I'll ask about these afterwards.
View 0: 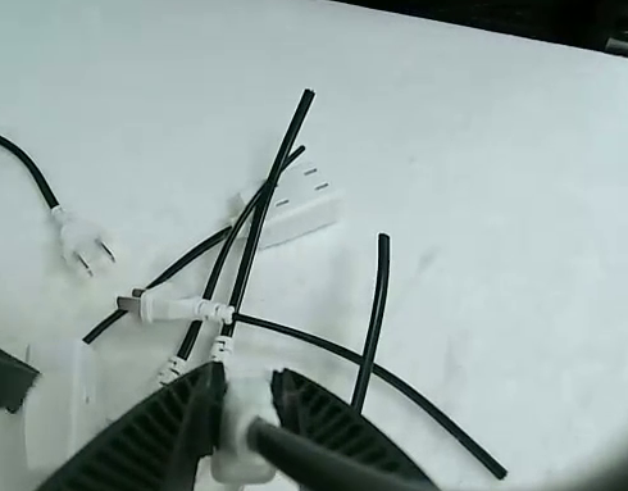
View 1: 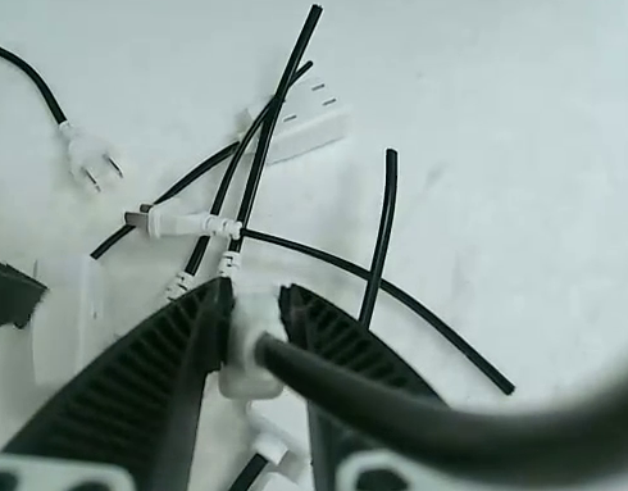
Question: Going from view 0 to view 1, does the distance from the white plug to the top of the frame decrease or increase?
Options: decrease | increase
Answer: decrease

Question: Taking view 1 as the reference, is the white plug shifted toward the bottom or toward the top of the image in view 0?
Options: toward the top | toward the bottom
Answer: toward the bottom

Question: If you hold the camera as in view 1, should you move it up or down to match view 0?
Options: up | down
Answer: up

